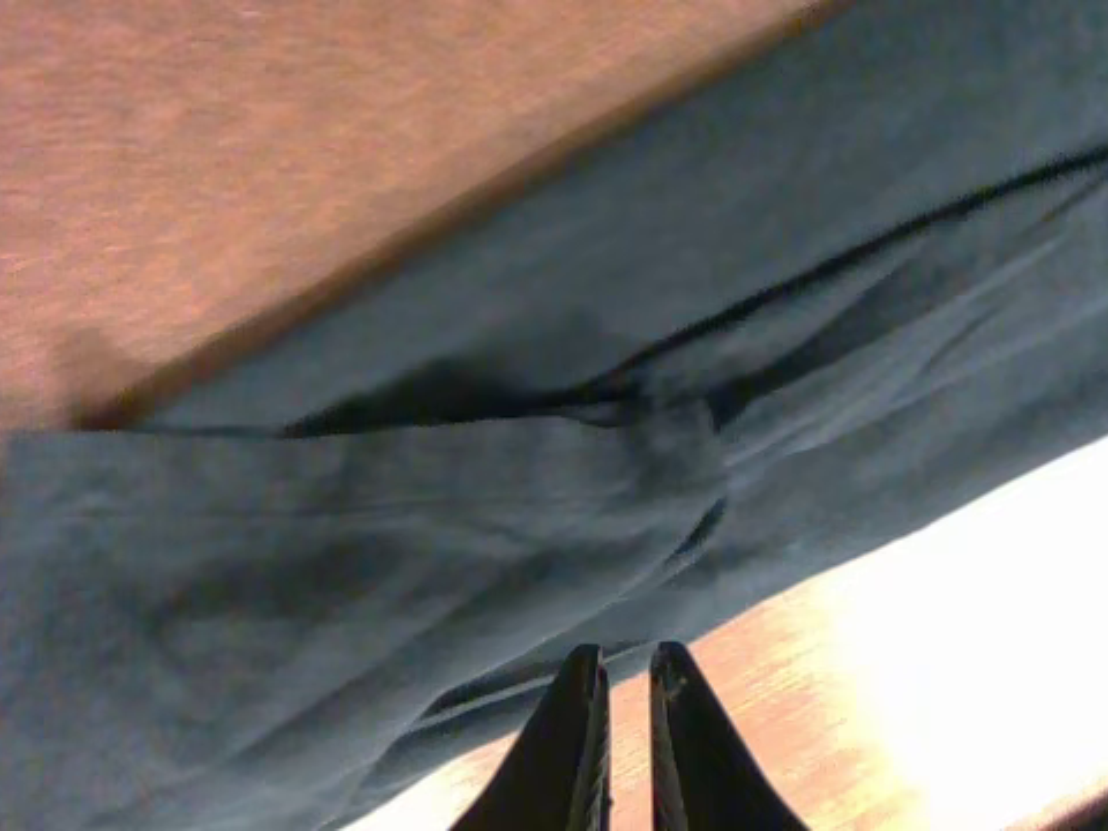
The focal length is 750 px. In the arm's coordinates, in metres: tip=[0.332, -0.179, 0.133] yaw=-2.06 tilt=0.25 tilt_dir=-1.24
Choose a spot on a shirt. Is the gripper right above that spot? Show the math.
Shirt: pixel (474, 462)
Where the gripper would land: (553, 403)
Error right in the picture ≈ -0.024 m
Error up in the picture ≈ -0.015 m
Picture right, in the arm's axes = (cos(yaw), sin(yaw)) = (cos(-2.06), sin(-2.06)) = (-0.470, -0.883)
Picture up, in the arm's axes = (-sin(yaw), cos(yaw)) = (0.883, -0.470)
Move = error right × picture right + error up × picture up = -0.024 × (-0.470, -0.883) + (-0.015) × (0.883, -0.470) = (-0.002, 0.028) m
Target = tip + move = (0.332, -0.179) + (-0.002, 0.028) = (0.330, -0.151) m
Length of the move = √((-0.002)² + 0.028²) = 0.028 m
Lined up (within 0.02 m)? 0.028 ≥ 0.02, so no
